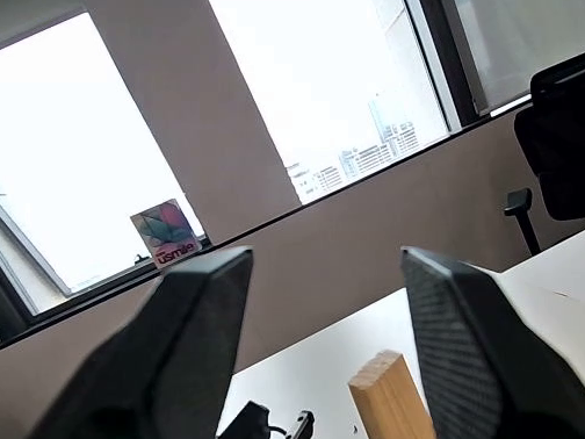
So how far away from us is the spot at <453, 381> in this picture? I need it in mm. 69 millimeters
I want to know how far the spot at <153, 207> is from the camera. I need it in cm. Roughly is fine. 179 centimeters
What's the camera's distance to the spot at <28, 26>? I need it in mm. 1836 millimeters
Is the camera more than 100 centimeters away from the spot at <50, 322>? yep
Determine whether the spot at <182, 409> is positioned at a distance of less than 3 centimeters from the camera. nope
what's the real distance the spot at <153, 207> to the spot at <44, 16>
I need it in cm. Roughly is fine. 103 centimeters
